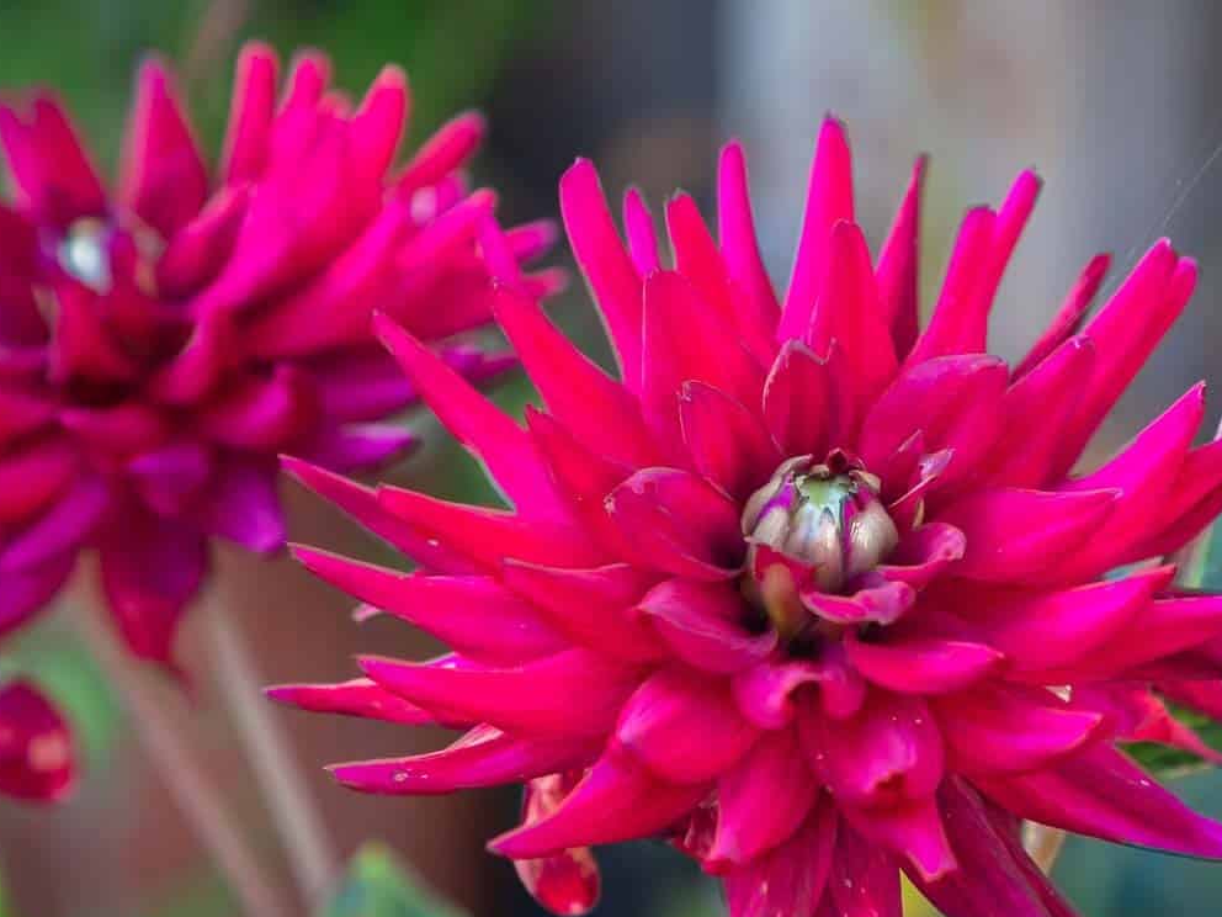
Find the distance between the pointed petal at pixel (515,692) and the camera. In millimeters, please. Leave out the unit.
260
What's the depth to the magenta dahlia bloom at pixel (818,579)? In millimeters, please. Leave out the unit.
285
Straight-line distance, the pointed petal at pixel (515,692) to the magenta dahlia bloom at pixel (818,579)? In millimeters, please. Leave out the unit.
44
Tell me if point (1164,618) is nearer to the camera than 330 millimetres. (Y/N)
Y
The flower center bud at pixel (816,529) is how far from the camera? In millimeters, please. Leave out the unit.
282
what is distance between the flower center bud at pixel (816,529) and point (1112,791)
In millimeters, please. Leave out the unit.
47
